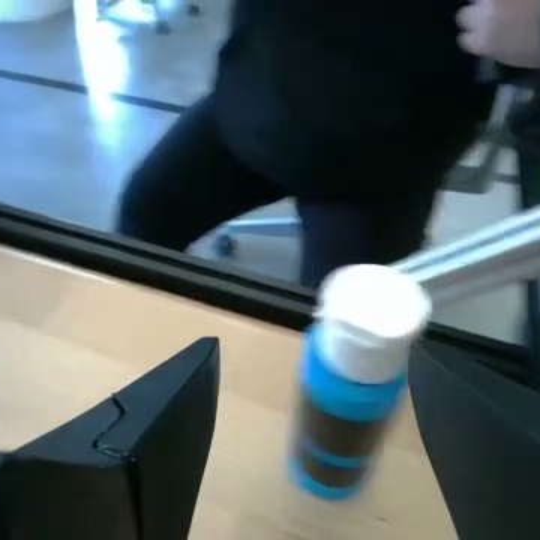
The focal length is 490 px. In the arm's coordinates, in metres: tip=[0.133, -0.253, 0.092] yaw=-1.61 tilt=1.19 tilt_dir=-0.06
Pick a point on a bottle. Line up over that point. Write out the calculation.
Bottle: pixel (347, 396)
Where the gripper would land: (283, 534)
Error right in the image ≈ 0.015 m
Error up in the image ≈ 0.012 m
Image right, in the arm's axes = (cos(yaw), sin(yaw)) = (cos(-1.61), sin(-1.61)) = (-0.039, -0.999)
Image up, in the arm's axes = (-sin(yaw), cos(yaw)) = (0.999, -0.039)
Move = error right · image right + error up · image up = 0.015 · (-0.039, -0.999) + 0.012 · (0.999, -0.039) = (0.011, -0.015) m
New position = tip + move = (0.133, -0.253) + (0.011, -0.015) = (0.144, -0.268) m
Length of the move = √(0.011² + (-0.015)²) = 0.019 m
Lined up to begin with (within 0.02 m)? 0.019 < 0.02, so yes
